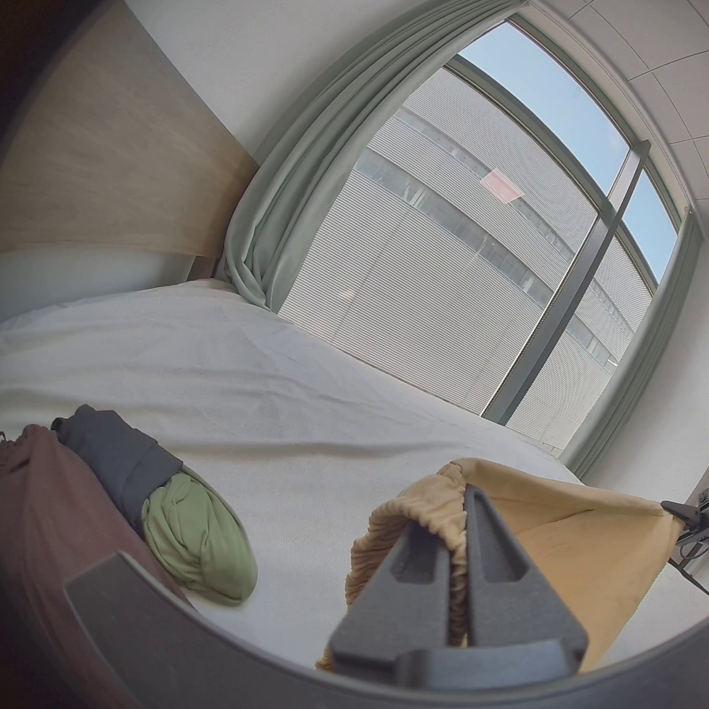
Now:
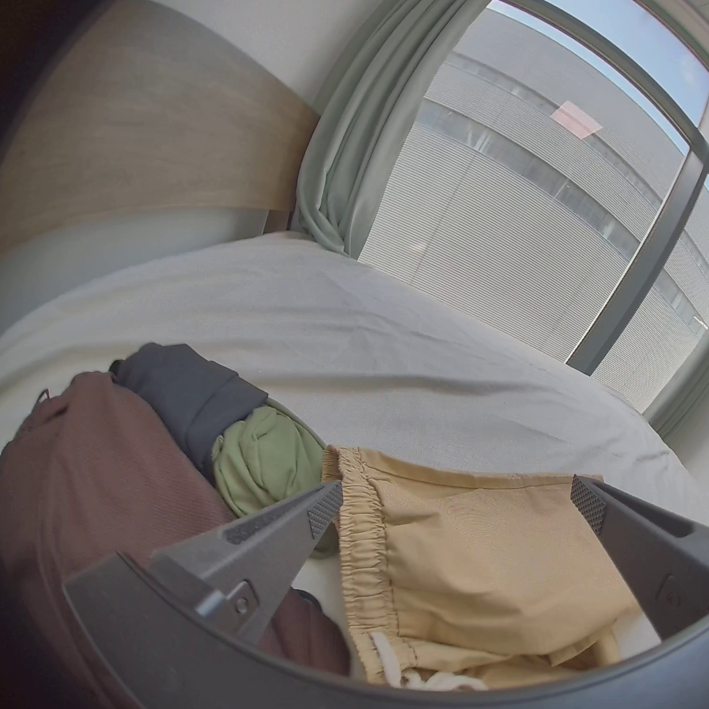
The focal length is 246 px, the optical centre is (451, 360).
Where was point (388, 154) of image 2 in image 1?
[317, 214]
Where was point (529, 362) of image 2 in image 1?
[441, 419]
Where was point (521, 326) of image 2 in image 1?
[436, 381]
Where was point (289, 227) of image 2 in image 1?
[214, 274]
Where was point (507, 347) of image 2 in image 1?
[420, 405]
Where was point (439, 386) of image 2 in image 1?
[342, 451]
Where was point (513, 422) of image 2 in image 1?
[414, 482]
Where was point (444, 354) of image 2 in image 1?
[352, 417]
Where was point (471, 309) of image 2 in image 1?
[387, 366]
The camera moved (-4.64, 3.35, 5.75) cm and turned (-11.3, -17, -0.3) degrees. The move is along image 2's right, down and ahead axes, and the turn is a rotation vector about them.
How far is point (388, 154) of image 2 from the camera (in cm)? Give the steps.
In image 1: (317, 214)
Lens distortion: too large to triangulate
Depth by eye ≈ 73.1 cm
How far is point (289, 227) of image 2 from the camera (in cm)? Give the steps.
In image 1: (214, 274)
Lens distortion: too large to triangulate
Depth by eye ≈ 79.7 cm
